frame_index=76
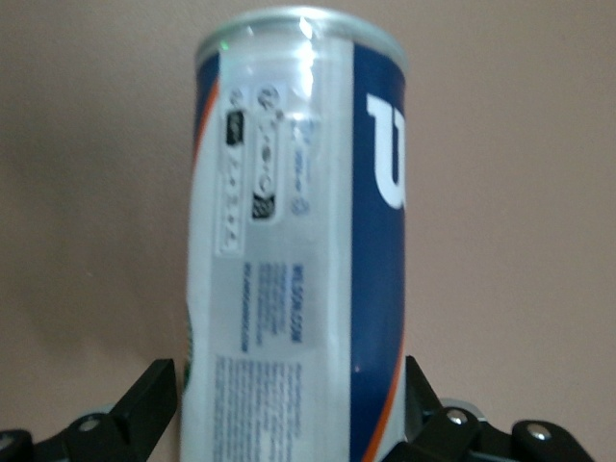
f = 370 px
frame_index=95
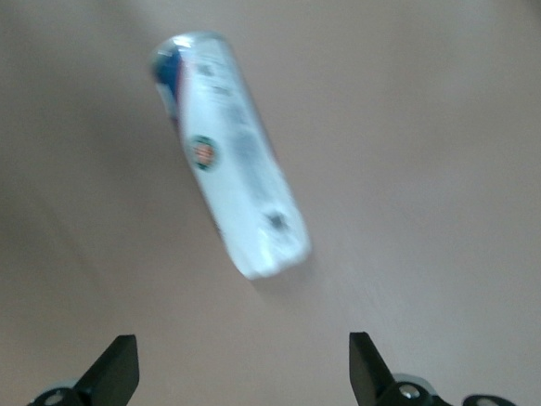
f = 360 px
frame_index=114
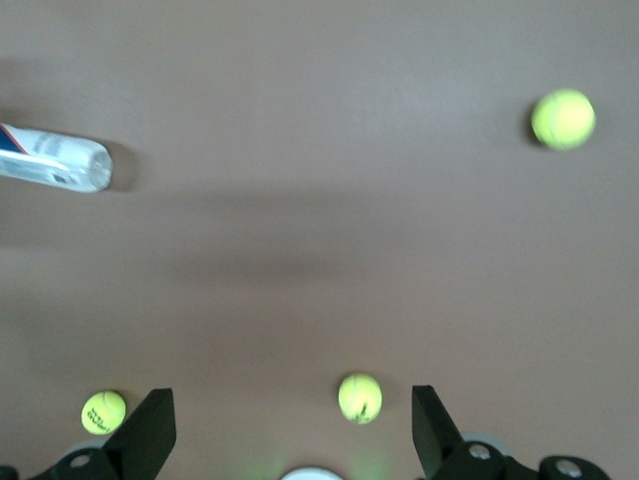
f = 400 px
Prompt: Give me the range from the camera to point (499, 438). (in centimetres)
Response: It's 66.6 centimetres away.

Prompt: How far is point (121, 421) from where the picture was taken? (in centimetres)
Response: Depth: 69.2 centimetres.

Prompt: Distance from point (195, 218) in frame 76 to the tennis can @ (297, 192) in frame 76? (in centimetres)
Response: Around 3.1 centimetres.

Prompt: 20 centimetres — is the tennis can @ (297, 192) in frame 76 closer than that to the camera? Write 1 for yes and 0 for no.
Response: 1

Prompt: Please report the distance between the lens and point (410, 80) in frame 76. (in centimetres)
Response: I'd estimate 18.2 centimetres.

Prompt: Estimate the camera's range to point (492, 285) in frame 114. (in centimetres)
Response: 60.3 centimetres.

